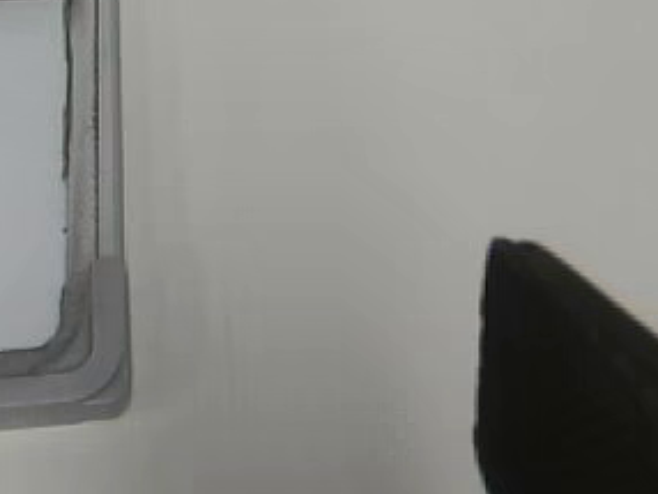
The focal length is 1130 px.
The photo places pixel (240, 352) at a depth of 14.0 inches.
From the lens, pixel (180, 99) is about 15.7 inches away.
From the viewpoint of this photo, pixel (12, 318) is 13.5 inches away.
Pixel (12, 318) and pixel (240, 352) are 2.8 inches apart.
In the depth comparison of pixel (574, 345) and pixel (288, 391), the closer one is pixel (574, 345).
